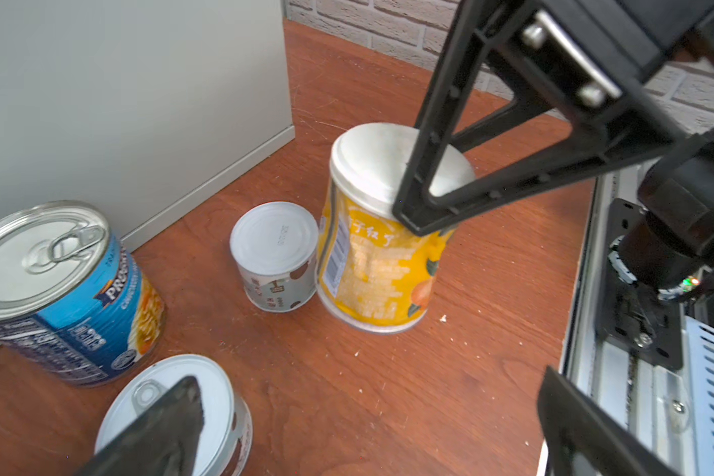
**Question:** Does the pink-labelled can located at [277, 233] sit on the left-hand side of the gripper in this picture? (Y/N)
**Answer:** Y

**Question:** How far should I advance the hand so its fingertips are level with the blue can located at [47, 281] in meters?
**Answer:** About 0.108 meters

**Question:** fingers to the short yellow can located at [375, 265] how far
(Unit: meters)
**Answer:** About 0.054 meters

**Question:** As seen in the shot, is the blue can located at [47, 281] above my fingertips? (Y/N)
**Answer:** Y

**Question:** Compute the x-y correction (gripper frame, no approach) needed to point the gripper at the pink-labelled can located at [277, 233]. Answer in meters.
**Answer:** Left by 0.081 meters, then down by 0.078 meters

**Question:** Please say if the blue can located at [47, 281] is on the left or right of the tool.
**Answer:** Left

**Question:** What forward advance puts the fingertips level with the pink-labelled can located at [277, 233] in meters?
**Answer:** About 0.198 meters

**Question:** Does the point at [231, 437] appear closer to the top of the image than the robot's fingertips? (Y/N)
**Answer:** N

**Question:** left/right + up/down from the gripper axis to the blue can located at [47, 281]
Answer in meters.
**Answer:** Left by 0.198 meters, then down by 0.052 meters

